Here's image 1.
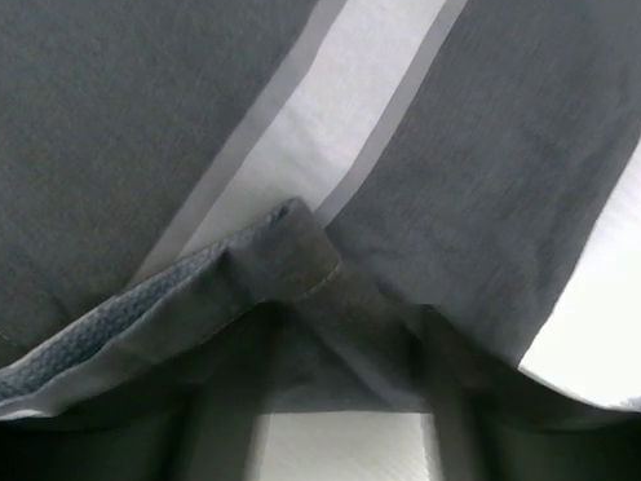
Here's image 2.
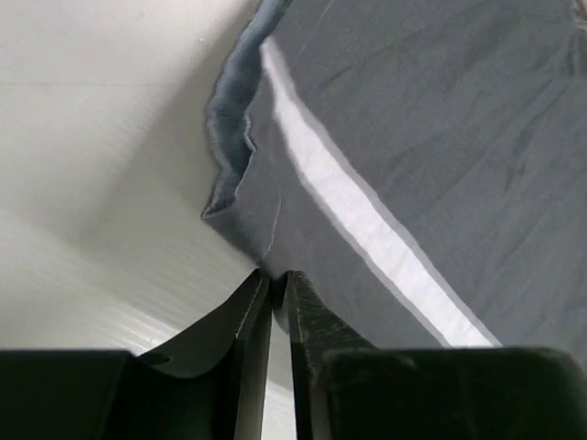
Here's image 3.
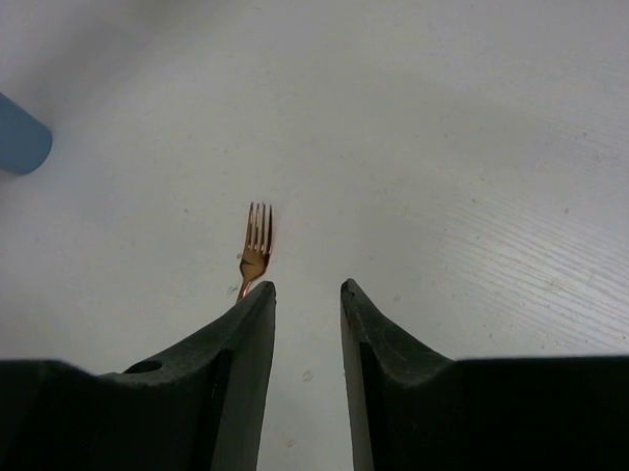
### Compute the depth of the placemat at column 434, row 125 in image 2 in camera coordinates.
roughly 11.5 inches

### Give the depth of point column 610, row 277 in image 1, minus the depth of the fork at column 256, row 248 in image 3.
-7.0 inches

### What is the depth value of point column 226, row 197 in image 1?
roughly 6.2 inches

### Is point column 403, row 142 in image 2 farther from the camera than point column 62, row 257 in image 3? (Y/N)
N

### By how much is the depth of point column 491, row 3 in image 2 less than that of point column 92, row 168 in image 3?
3.3 inches

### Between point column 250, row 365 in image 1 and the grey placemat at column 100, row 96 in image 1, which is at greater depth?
the grey placemat at column 100, row 96 in image 1

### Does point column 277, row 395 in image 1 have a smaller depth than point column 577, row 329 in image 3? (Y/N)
Y

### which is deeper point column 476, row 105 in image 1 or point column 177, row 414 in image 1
point column 476, row 105 in image 1

